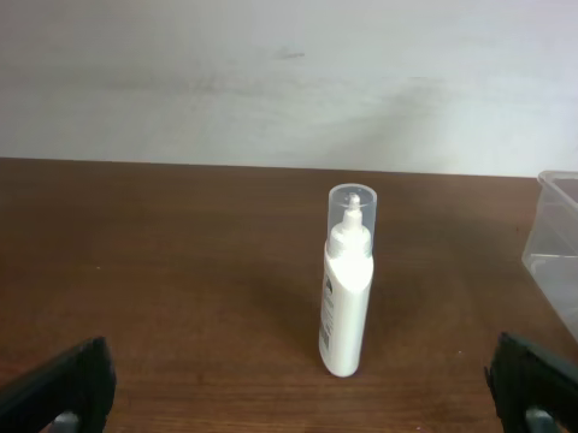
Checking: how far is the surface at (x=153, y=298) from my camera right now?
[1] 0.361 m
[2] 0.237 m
[1] 0.361 m

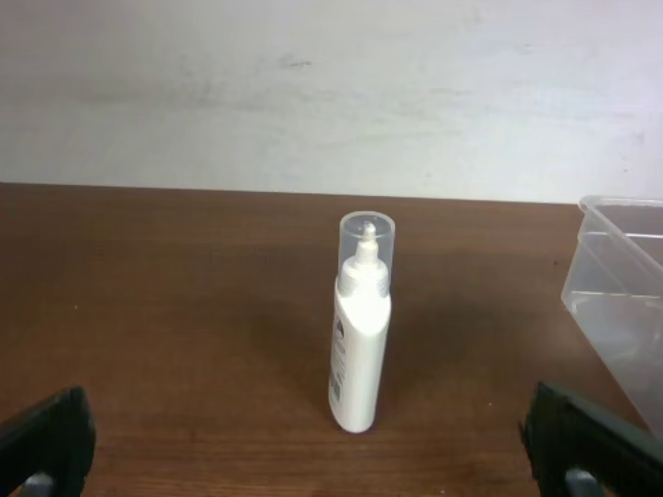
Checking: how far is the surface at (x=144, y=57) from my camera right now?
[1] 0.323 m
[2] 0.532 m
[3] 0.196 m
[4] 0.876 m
[2] 0.532 m

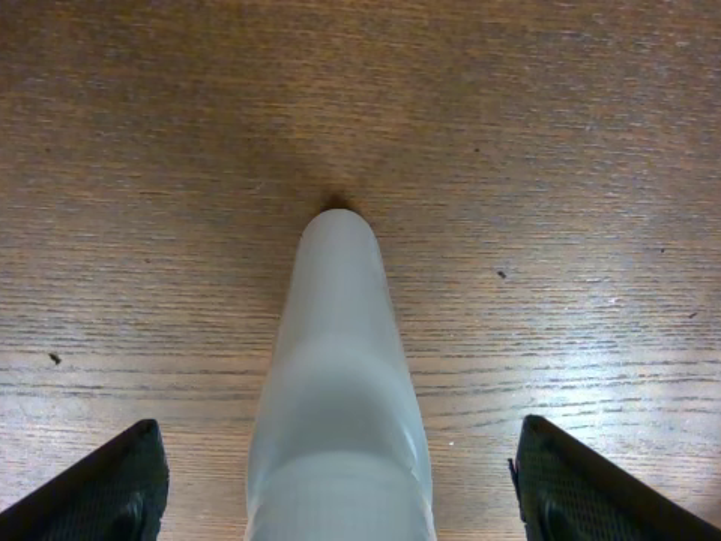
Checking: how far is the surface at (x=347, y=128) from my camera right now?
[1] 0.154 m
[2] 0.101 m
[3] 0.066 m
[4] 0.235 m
[1] 0.154 m

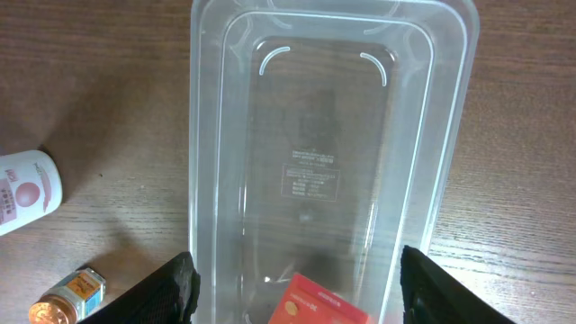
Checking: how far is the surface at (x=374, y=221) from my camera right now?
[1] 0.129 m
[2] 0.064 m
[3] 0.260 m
[3] 0.260 m

